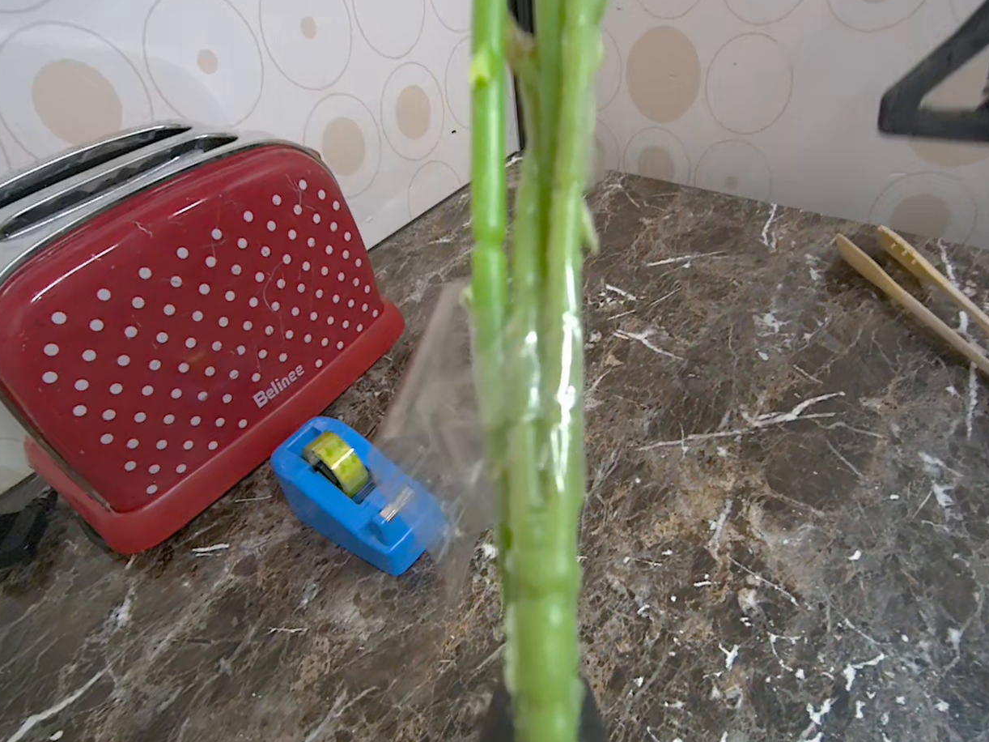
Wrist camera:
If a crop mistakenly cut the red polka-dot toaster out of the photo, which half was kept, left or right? right
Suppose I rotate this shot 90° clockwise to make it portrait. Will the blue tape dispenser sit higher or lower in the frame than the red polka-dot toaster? lower
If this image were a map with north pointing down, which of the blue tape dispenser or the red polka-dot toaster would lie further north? the blue tape dispenser
